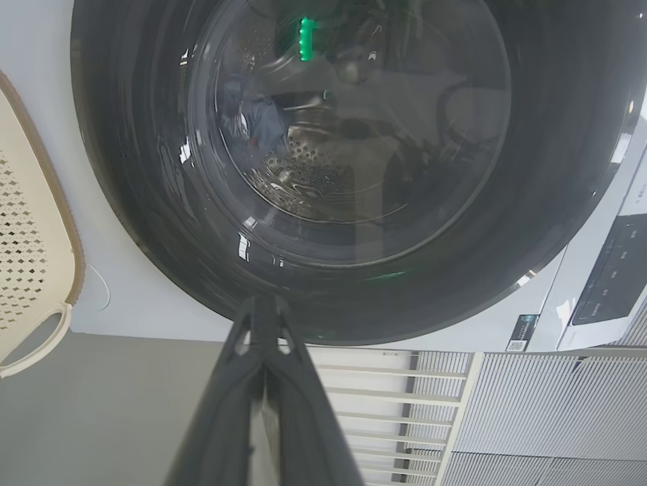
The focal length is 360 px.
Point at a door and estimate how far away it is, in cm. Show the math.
Position in the image: (133, 169)
Opposite edges: (92, 165), (612, 165)
Apparent span = 612 - 92 = 520 px
True span ~ 45.6 cm
Distance from the camera = focal length * true span / apparent span = 360 * 45.6 / 520 = 31.6 cm
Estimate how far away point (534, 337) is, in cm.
41.5
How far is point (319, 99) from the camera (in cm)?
35.0
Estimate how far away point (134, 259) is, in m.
0.466
